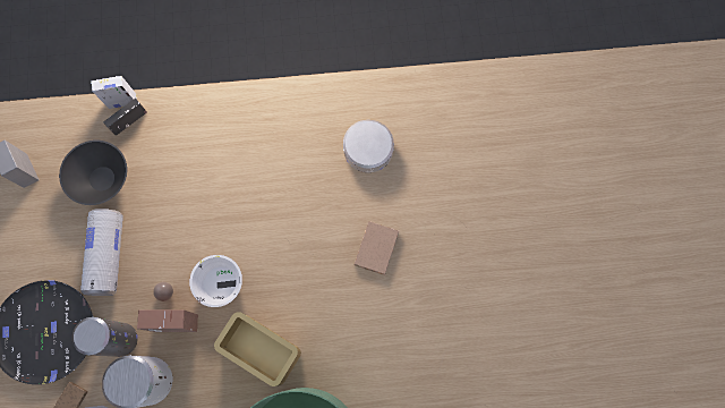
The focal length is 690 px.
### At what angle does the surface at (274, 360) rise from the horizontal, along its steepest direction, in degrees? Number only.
0

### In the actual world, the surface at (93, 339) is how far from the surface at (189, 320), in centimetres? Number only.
14.3

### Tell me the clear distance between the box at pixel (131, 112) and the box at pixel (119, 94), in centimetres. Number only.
1.0

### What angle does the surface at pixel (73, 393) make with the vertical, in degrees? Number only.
89

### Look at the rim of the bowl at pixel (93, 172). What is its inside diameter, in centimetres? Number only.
10.5

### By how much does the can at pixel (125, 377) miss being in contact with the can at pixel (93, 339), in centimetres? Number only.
1.7

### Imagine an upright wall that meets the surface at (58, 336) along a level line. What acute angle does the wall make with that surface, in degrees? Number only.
90

